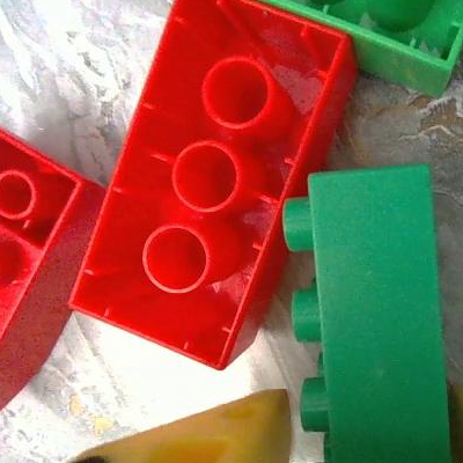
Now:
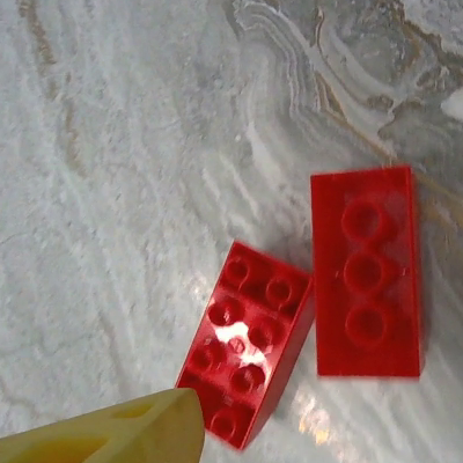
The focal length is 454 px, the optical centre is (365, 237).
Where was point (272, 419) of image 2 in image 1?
[28, 392]
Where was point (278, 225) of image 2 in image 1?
[60, 94]
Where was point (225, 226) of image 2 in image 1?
out of view
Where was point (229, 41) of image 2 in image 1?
out of view
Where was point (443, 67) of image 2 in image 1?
out of view
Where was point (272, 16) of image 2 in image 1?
out of view
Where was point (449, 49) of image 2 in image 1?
out of view
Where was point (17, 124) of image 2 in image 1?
out of view
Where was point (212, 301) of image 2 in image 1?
out of view
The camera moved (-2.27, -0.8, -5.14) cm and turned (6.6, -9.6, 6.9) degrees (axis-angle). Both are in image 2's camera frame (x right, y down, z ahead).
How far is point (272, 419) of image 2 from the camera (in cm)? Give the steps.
Match in image 1: (28, 392)
Lens distortion: too large to triangulate
Estimated depth ≈ 16.6 cm
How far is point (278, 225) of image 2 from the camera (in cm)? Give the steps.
Match in image 1: (60, 94)
Lens distortion: small
With the camera's turn undone = (60, 94) rotated by (-6.6, 9.6, -6.9) degrees = (156, 189)
Disparity in x = 156 - 278 = -122 px
Pixels from centre = 156 - 365 = -209 px
Depth = (focal length · move right - pixels from centre · move ahead) / disparity = (454 · (-2.27) - (-209) · (-5.14)) / (-122) = (-1030.58 - 1074.26) / (-122) = -2104.84 / (-122) = 17.3 cm
